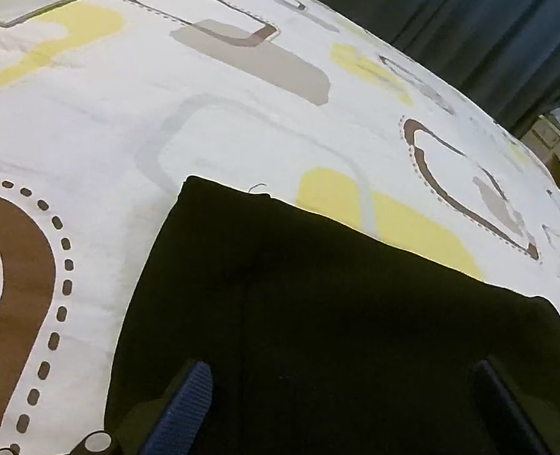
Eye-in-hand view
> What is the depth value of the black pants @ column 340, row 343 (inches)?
5.7
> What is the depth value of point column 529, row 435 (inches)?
2.3
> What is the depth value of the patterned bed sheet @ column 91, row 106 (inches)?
8.3
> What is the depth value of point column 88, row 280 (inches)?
5.3
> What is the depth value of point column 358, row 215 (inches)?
10.7
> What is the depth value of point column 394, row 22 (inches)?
101.1
